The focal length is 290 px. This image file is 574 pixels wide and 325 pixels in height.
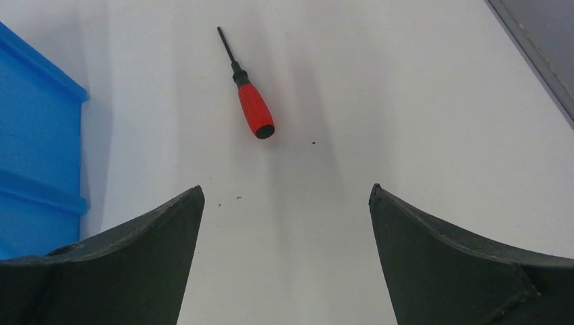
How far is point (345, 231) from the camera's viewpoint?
0.763 ft

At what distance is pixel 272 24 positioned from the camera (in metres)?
0.34

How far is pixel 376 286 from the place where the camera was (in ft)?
0.70

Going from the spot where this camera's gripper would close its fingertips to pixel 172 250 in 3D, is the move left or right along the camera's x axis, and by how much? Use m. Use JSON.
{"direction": "left", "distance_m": 0.043}

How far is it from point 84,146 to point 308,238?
0.836 ft

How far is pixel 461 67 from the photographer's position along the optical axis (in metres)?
0.28

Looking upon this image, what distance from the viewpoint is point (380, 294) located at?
212mm

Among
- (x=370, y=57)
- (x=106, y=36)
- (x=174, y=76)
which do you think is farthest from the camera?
(x=106, y=36)

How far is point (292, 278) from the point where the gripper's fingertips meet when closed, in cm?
10.4

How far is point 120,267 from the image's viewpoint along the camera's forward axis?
0.250ft

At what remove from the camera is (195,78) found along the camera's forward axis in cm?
32.0

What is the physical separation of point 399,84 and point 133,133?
0.27 m

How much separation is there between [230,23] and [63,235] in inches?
10.91

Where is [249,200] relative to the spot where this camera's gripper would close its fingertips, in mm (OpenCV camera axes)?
(-33, 16, 105)

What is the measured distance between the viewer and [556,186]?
0.22 metres

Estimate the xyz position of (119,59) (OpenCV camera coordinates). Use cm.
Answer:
(-20.7, -12.6, 35.1)

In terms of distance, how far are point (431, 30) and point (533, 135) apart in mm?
140

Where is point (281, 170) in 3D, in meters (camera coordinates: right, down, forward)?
(-0.007, 0.007, 0.261)

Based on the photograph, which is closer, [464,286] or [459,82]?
[464,286]

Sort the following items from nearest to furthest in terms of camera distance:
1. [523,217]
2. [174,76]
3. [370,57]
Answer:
1. [523,217]
2. [370,57]
3. [174,76]

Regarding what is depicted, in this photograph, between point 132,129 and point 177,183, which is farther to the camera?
point 132,129

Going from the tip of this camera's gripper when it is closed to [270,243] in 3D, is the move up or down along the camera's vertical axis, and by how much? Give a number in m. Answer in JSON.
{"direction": "down", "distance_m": 0.049}

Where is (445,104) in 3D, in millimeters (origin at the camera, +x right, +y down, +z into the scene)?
(142, -53, 264)

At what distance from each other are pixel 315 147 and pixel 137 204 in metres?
0.17

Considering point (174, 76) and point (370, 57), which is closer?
point (370, 57)

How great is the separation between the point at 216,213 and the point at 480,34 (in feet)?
1.01

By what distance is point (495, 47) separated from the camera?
280 millimetres
